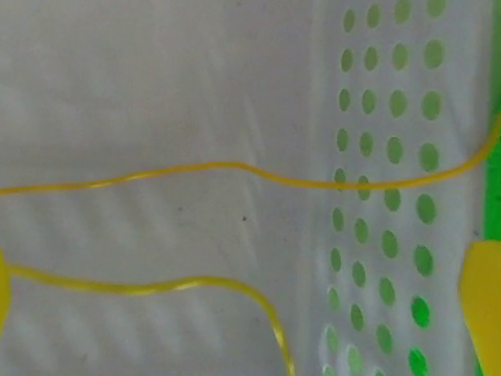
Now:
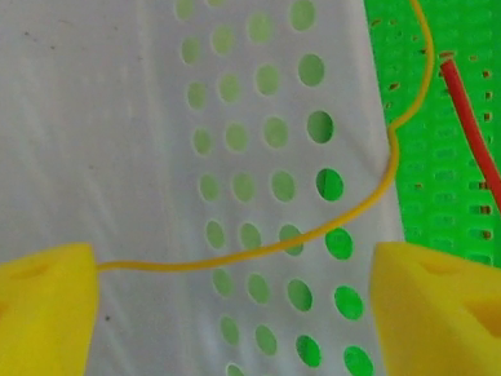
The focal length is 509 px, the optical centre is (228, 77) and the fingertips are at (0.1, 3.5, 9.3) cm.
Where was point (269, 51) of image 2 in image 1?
[406, 31]
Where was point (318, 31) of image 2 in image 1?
[445, 20]
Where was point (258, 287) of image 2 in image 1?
[361, 230]
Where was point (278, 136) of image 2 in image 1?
[399, 107]
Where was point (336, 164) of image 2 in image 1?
[437, 140]
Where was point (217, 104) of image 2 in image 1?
[360, 70]
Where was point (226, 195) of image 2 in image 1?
[353, 149]
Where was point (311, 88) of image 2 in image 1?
[431, 70]
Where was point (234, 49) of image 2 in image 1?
[381, 25]
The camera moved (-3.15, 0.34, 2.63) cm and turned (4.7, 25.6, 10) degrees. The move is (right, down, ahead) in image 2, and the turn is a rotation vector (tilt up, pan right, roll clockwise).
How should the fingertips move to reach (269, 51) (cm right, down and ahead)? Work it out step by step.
Match in image 1: (406, 31)
Lens distortion: small
Corrected for the turn = (406, 31) rotated by (-4.7, -25.6, -10) degrees = (166, 65)
Shift in x = 166 − 269 = -103 px
Pixels from centre = 166 − 228 = -62 px
Depth = (focal length × move right − pixels from centre × move ahead) / shift = (509 × (-3.15) − (-62) × 2.63) / (-103) = (-1603.35 − (-163.06)) / (-103) = -1440.29 / (-103) = 14.0 cm
Right of the camera = (x − centre x) × depth / focal length = (269 − 228) × 14.0 / 509 = 1.1 cm
Down from the camera = (y − centre y) × depth / focal length = (51 − 77) × 14.0 / 509 = -0.7 cm
From the fingertips = (right, down, depth) − fingertips = (1.1, -0.7, 14.0) − (0.1, 3.5, 9.3) = (1.0, -4.2, 4.7) cm
Between the fingers? no
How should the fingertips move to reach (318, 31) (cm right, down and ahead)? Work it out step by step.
Match in image 1: (445, 20)
Lens distortion: small
Corrected for the turn = (445, 20) rotated by (-4.7, -25.6, -10) degrees = (198, 50)
Shift in x = 198 − 318 = -120 px
Pixels from centre = 198 − 228 = -30 px
Depth = (focal length × move right − pixels from centre × move ahead) / shift = (509 × (-3.15) − (-30) × 2.63) / (-120) = (-1603.35 − (-78.9)) / (-120) = -1524.45 / (-120) = 12.7 cm
Right of the camera = (x − centre x) × depth / focal length = (318 − 228) × 12.7 / 509 = 2.2 cm
Down from the camera = (y − centre y) × depth / focal length = (31 − 77) × 12.7 / 509 = -1.1 cm
From the fingertips = (right, down, depth) − fingertips = (2.2, -1.1, 12.7) − (0.1, 3.5, 9.3) = (2.1, -4.6, 3.4) cm
Between the fingers? no
